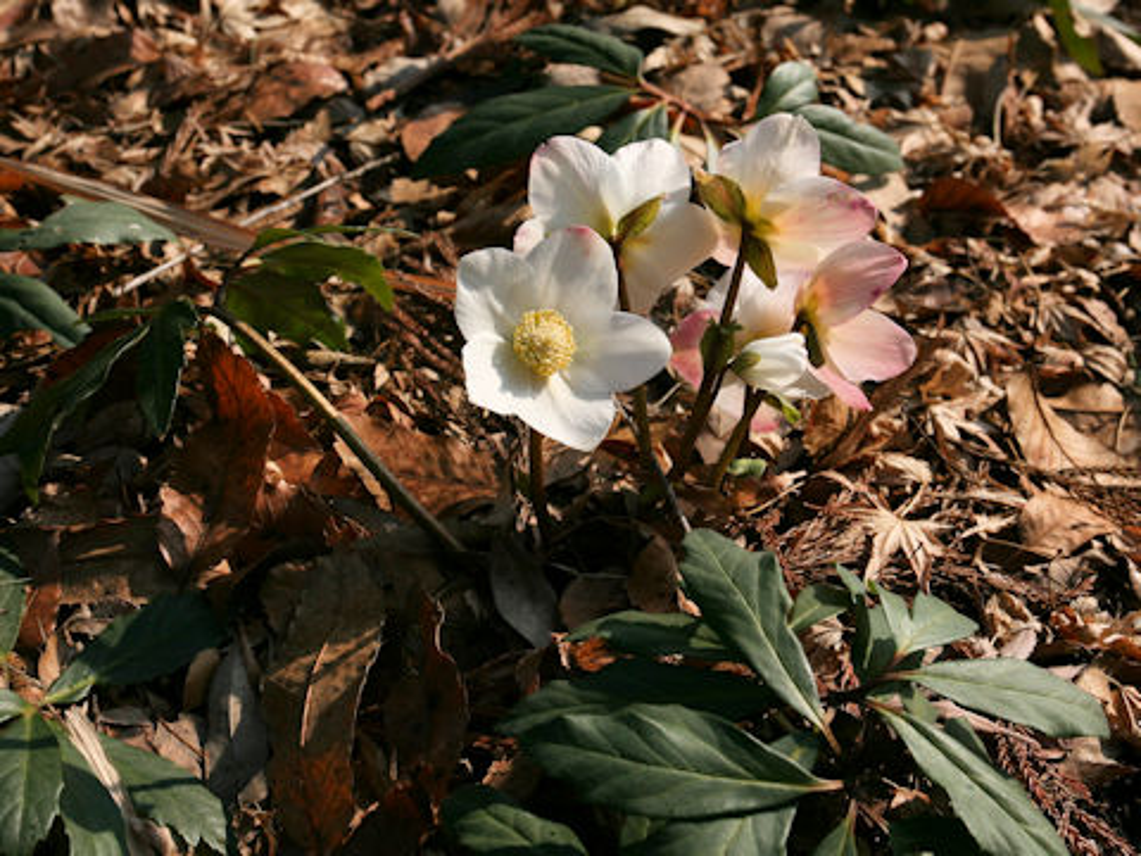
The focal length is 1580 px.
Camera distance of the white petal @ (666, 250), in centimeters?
53.8
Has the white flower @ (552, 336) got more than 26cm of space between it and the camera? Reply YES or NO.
YES.
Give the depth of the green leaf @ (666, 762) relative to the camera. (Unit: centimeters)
46.3
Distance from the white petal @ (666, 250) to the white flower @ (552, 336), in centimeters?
5.1
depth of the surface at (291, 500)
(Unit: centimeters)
60.5
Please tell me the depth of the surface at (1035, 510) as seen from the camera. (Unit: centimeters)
65.1
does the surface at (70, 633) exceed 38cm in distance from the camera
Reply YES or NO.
YES.
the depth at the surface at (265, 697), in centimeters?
56.5
